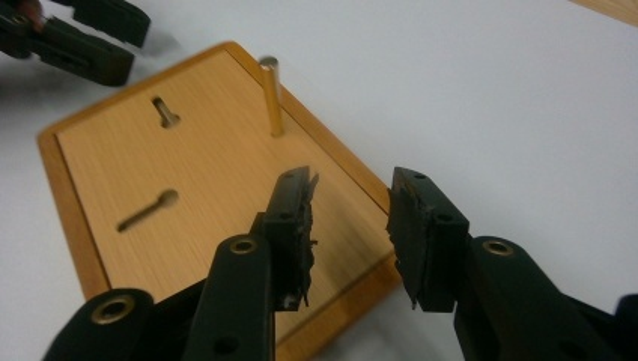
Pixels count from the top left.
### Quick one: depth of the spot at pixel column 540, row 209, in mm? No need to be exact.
about 147 mm

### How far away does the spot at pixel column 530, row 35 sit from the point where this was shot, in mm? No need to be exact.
about 213 mm

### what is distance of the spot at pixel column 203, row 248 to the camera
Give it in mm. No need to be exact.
about 128 mm

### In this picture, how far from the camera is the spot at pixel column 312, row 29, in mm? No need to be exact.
about 233 mm

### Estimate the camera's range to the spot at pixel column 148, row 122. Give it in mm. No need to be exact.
about 168 mm

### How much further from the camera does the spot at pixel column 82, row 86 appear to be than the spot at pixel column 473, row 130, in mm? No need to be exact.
about 48 mm

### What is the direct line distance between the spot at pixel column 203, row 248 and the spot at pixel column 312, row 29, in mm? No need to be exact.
about 176 mm

